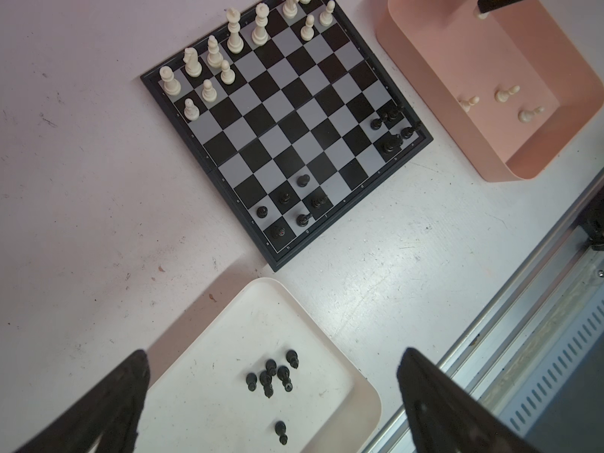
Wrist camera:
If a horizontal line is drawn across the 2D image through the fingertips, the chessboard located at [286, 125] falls above it.
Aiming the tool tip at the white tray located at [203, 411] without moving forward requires 71 mm left and 201 mm down.
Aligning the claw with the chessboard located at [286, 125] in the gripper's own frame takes 21 mm right and 51 mm up.
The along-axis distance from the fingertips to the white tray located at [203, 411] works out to 97 mm.
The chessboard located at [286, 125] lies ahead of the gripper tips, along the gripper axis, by 247 mm.
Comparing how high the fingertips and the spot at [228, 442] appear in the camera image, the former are higher.
